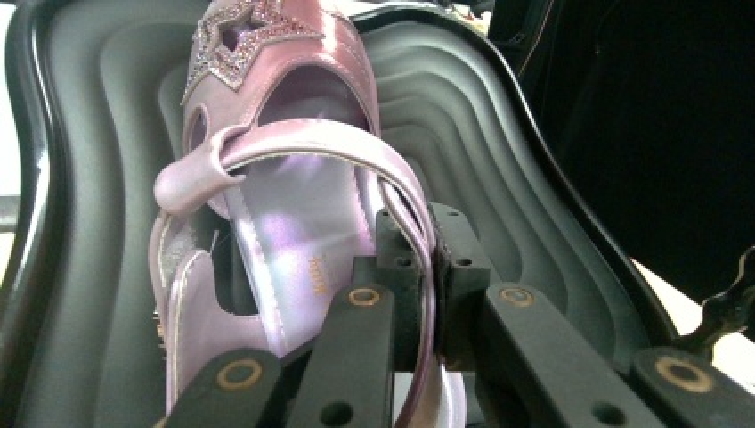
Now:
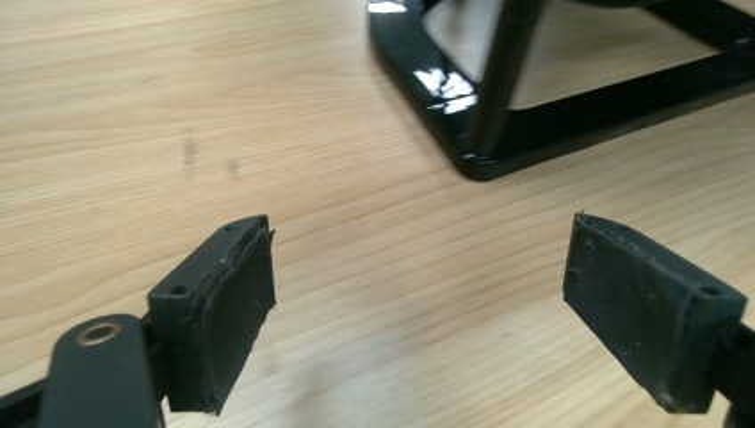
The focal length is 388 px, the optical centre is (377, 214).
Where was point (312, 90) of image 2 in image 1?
out of view
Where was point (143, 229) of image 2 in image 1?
out of view
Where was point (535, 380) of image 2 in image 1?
out of view
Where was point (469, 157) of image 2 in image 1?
out of view
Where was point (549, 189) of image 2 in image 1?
out of view
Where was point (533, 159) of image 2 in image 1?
out of view
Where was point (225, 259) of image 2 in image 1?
on the gripper
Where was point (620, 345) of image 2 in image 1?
on the gripper
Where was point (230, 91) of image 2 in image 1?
out of view
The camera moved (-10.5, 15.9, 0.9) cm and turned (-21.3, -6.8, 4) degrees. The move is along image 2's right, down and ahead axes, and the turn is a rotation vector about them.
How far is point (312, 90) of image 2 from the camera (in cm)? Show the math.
In image 1: out of view, so can't triangulate
Estimated depth ≈ 23.0 cm
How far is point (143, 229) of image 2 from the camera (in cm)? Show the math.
In image 1: out of view, so can't triangulate
Estimated depth ≈ 16.9 cm
